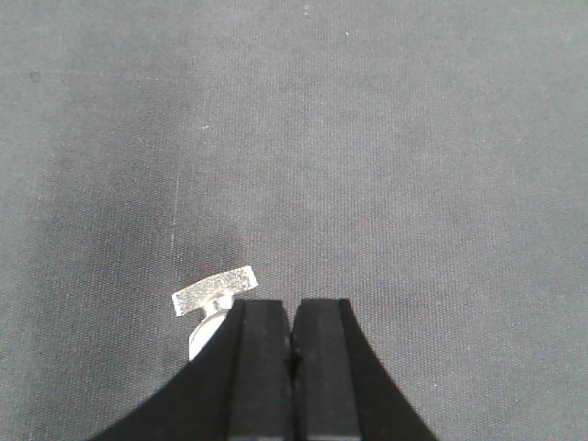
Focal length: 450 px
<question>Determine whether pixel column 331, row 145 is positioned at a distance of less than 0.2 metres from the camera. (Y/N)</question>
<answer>N</answer>
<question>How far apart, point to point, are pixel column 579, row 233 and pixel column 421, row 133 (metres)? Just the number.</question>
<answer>0.128</answer>
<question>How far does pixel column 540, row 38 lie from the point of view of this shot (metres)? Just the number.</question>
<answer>0.355</answer>
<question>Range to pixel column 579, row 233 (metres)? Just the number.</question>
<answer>0.316</answer>
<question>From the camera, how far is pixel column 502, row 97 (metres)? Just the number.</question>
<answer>0.342</answer>
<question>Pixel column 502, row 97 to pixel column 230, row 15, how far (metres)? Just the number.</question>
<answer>0.218</answer>
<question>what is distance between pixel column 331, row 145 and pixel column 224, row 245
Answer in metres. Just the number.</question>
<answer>0.106</answer>
